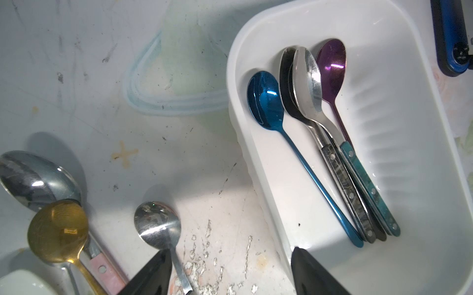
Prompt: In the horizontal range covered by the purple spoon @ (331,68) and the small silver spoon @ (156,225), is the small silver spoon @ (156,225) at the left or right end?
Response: left

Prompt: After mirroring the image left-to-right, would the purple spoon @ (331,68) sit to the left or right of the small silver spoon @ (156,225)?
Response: left

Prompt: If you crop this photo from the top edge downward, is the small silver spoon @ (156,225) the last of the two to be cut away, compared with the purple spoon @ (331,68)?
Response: yes

